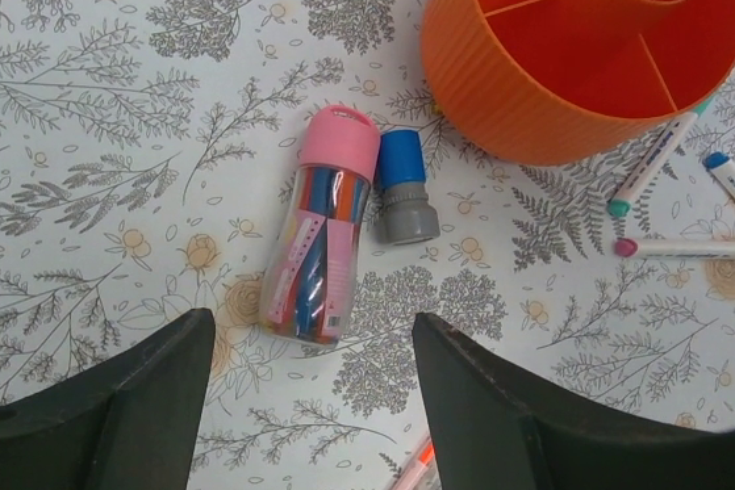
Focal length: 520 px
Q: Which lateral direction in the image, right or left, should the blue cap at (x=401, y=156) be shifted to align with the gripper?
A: Left
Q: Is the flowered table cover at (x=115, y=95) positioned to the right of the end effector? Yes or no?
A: No
